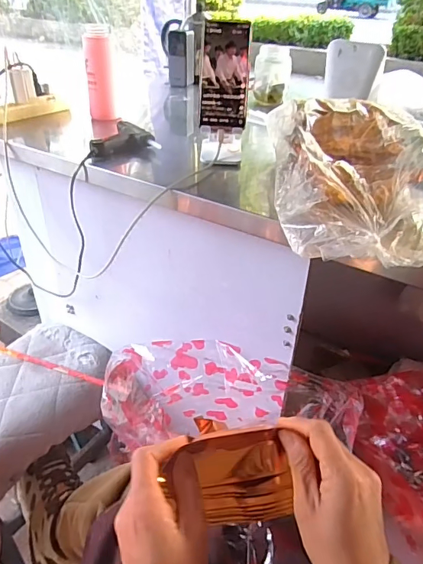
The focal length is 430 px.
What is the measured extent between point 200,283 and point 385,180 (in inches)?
12.34

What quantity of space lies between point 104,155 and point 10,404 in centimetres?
47.0

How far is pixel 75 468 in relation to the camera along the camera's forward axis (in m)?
0.848

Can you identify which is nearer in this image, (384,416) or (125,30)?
(384,416)

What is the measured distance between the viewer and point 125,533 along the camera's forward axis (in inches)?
12.35

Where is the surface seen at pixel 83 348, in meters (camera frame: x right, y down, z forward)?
(-0.260, 0.134, 0.879)

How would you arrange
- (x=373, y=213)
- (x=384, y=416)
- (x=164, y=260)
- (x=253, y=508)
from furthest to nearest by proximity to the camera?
(x=384, y=416) → (x=164, y=260) → (x=373, y=213) → (x=253, y=508)

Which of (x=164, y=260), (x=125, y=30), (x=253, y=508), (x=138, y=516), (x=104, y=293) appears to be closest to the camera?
(x=138, y=516)

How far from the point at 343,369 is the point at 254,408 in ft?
2.017

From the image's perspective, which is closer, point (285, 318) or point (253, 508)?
point (253, 508)

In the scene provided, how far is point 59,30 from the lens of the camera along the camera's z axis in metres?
1.314

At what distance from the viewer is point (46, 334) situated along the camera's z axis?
2.982 feet

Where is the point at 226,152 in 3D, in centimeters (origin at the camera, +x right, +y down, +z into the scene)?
(2.3, -20.4, 68.2)

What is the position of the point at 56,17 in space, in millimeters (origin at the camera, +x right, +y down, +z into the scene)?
(-465, -792, 1297)

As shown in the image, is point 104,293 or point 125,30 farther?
point 125,30

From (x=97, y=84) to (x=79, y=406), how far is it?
0.592 meters

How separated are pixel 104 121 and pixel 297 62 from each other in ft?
5.365

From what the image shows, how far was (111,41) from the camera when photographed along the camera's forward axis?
5.082 ft

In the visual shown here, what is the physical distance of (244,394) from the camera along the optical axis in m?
0.689

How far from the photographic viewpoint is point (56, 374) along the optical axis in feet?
2.725

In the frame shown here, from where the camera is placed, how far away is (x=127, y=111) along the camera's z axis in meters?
1.731

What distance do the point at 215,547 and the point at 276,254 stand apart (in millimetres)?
346

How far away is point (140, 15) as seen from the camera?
5.290ft
